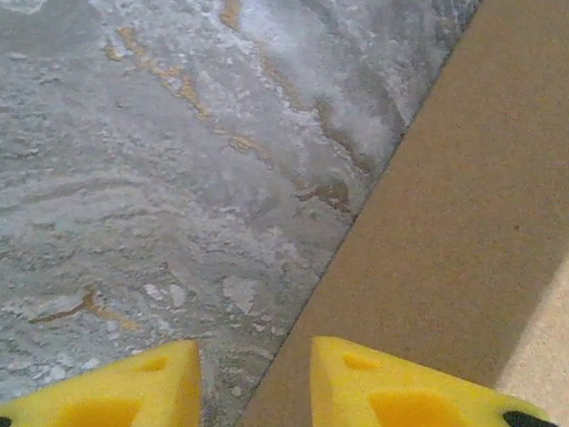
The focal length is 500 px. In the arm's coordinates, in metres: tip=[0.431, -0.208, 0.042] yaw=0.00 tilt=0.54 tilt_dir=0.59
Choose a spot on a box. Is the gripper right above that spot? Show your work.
Box: at (491, 192)
Going straight down, the gripper lands at: (204, 314)
Offset right in the image ≈ 0.047 m
Offset up in the image ≈ 0.031 m
Image right, in the arm's axes = (cos(yaw), sin(yaw)) = (cos(0.00), sin(0.00)) = (1.000, 0.000)
Image up, in the arm's axes = (-sin(yaw), cos(yaw)) = (0.000, 1.000)
Move = offset right * image right + offset up * image up = 0.047 * (1.000, 0.000) + 0.031 * (0.000, 1.000) = (0.047, 0.031) m
Goal = tip + move = (0.431, -0.208) + (0.047, 0.031) = (0.478, -0.177) m
Distance to move = sqrt(0.047^2 + 0.031^2) = 0.056 m
Lined up (within 0.02 m)? 0.056 >= 0.02, so no
